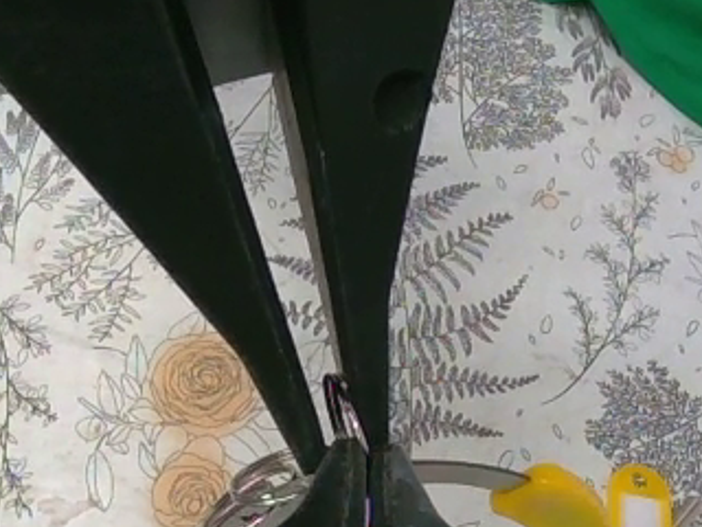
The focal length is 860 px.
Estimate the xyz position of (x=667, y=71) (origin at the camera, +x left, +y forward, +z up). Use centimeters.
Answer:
(-14.3, 39.3, 8.6)

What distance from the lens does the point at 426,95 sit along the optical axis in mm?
113

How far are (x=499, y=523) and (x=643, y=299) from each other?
0.112 metres

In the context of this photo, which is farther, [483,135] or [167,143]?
[483,135]

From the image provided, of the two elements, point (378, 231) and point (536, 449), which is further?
point (536, 449)

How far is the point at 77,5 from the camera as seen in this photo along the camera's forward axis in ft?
0.282

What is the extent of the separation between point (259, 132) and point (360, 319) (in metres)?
0.236

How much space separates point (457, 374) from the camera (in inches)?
12.13

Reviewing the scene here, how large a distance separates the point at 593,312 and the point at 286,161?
135mm

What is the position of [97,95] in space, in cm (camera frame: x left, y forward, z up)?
(2.7, 9.7, 1.8)

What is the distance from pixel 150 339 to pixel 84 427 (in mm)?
39

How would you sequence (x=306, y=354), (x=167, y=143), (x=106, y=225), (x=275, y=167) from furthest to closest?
(x=275, y=167)
(x=106, y=225)
(x=306, y=354)
(x=167, y=143)

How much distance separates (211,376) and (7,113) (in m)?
0.143

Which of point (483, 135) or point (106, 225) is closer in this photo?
point (106, 225)

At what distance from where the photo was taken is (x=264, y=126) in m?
0.362

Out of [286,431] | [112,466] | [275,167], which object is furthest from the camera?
[275,167]

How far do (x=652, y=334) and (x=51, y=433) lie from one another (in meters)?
0.221

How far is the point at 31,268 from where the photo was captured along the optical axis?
1.034 feet

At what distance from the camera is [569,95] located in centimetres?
38.9

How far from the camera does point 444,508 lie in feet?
0.919

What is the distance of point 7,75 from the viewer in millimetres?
91

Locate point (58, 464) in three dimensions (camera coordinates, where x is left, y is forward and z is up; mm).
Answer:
(95, 276, -65)

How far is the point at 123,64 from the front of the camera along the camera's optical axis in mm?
94
